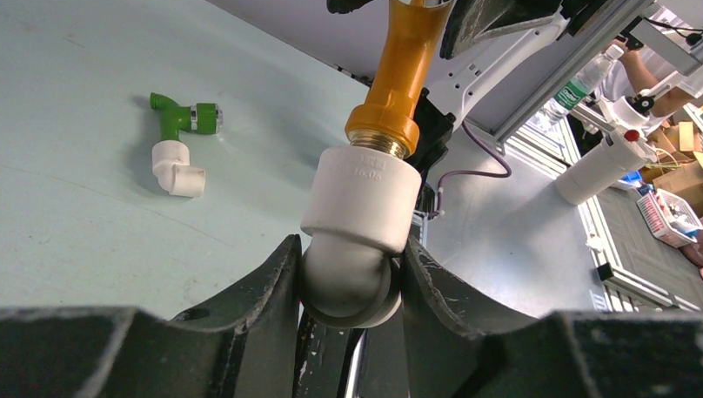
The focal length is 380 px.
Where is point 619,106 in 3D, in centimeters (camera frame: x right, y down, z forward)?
(88.8, -30.6, 120.8)

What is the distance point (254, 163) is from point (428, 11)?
401 millimetres

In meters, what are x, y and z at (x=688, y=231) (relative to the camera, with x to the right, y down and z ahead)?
(2.749, 0.262, 2.961)

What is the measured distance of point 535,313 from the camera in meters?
0.550

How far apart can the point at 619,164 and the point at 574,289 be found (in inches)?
10.59

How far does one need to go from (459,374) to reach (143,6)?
0.702 meters

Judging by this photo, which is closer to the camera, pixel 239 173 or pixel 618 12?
pixel 239 173

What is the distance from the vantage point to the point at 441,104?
17.89 inches

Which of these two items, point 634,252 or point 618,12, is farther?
point 634,252

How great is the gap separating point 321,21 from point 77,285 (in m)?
0.613

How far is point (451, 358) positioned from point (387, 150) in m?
0.078

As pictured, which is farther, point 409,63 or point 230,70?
point 230,70

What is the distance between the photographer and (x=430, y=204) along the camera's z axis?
1.938 ft

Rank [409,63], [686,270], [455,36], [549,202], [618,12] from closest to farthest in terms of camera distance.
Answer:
[455,36], [409,63], [618,12], [549,202], [686,270]

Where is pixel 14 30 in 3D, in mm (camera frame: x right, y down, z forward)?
(-404, -203, 454)

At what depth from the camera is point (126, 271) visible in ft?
1.150

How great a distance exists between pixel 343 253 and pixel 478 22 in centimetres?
8.5

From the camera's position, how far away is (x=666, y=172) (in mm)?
3678

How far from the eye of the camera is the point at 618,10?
0.618 m

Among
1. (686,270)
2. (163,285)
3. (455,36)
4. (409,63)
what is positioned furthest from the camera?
(686,270)

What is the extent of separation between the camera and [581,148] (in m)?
1.173

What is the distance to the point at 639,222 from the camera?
303.9 centimetres

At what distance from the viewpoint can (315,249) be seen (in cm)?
12.2
